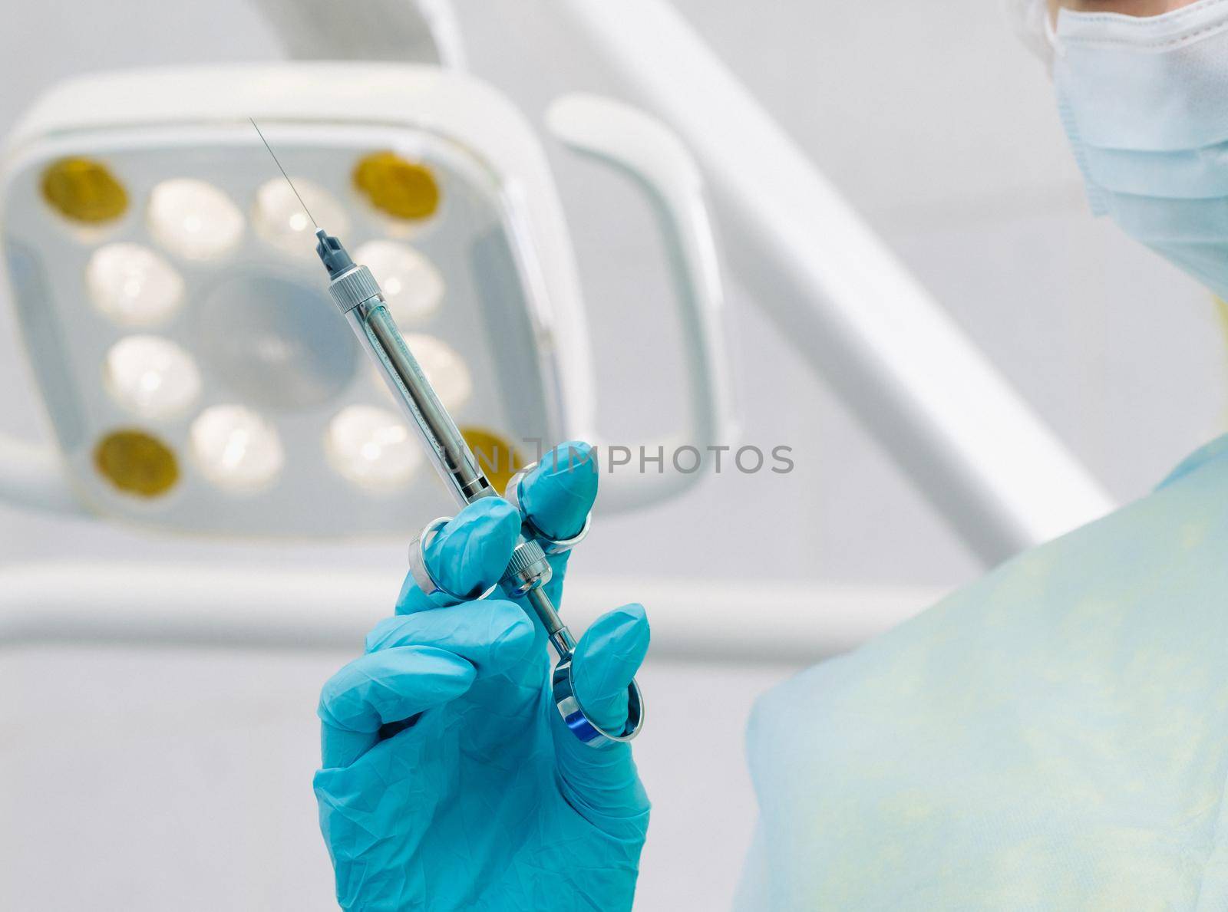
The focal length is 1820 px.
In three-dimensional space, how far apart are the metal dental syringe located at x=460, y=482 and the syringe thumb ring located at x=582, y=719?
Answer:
Approx. 63 mm
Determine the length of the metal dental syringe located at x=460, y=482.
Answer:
Approx. 151 mm
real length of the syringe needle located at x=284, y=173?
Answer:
Approx. 35 mm
